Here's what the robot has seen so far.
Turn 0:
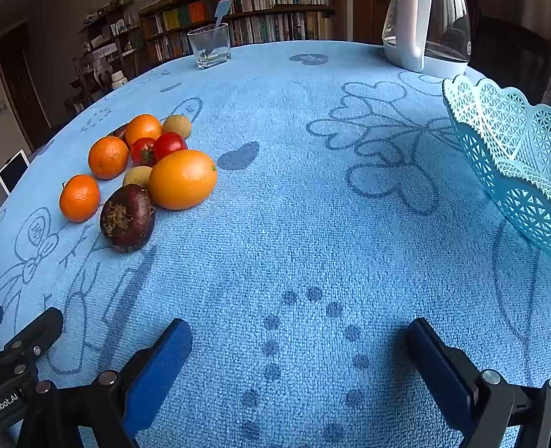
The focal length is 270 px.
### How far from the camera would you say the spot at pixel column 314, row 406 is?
about 0.081 metres

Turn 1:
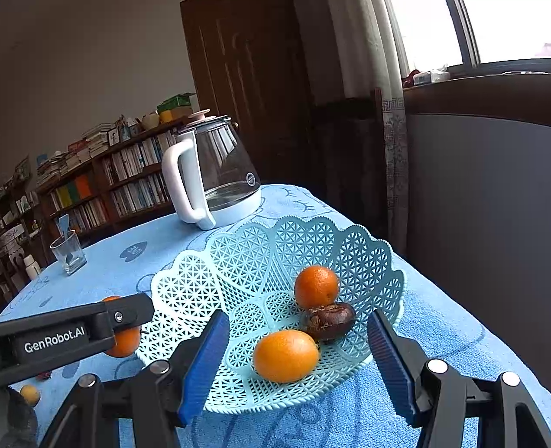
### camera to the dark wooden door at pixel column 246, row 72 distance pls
about 1.668 metres

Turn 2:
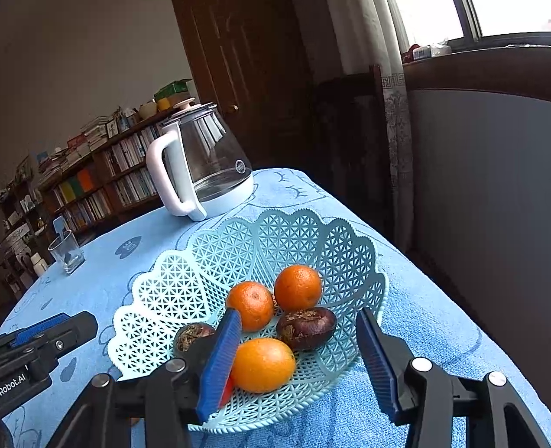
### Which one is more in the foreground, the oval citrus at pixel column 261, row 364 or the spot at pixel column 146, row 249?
the oval citrus at pixel column 261, row 364

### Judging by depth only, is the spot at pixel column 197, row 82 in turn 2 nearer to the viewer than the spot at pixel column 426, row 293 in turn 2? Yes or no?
no

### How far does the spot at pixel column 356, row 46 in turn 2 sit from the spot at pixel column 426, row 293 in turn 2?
about 1.088 metres

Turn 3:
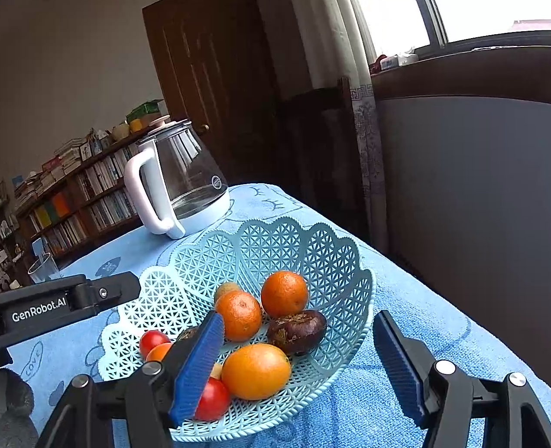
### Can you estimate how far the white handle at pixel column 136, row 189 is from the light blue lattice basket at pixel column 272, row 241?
about 0.231 metres

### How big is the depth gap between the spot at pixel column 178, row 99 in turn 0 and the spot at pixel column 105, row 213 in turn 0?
about 0.159 metres

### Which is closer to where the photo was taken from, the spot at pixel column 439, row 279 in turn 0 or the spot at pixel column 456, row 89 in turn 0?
the spot at pixel column 439, row 279 in turn 0

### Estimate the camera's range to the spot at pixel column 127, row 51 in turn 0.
about 1.629 metres

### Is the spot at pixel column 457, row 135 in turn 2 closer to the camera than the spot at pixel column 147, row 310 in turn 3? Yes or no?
no

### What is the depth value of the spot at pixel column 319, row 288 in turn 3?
about 0.213 metres

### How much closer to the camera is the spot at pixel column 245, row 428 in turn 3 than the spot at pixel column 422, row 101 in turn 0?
0.150 metres

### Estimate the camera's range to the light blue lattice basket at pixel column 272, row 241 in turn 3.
about 0.262 metres

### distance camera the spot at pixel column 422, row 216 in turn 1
about 0.950 metres

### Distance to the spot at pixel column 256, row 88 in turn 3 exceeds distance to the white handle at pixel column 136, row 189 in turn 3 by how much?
about 1.340 metres

